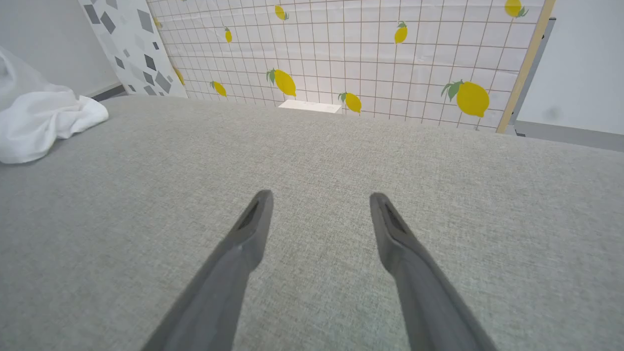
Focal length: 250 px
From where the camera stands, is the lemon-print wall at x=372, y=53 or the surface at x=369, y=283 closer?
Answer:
Should be the surface at x=369, y=283.
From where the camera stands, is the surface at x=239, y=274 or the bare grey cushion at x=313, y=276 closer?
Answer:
Should be the surface at x=239, y=274.
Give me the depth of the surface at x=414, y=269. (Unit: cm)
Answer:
Depth: 7.0 cm.
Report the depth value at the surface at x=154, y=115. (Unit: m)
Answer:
0.349 m from the camera.
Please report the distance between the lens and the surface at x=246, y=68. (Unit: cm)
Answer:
It's about 94.7 cm away.
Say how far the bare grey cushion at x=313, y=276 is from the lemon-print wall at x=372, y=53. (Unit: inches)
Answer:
Somewhere around 28.7 in.
